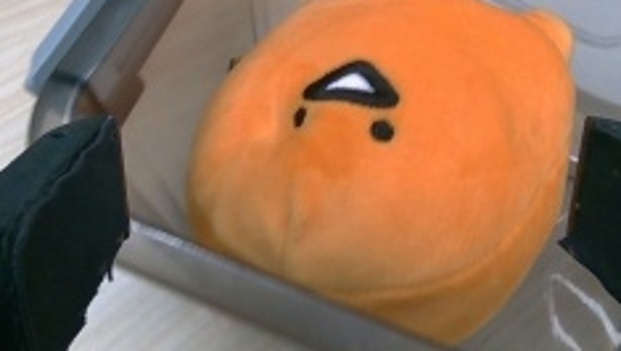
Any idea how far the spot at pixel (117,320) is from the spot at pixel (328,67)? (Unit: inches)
5.8 in
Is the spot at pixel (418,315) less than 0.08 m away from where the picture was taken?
No
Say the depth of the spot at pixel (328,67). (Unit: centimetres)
17.1 cm
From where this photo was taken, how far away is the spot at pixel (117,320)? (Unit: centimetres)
24.5 cm
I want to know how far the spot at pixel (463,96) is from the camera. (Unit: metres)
0.166 m
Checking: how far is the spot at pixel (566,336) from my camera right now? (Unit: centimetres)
24.9 cm
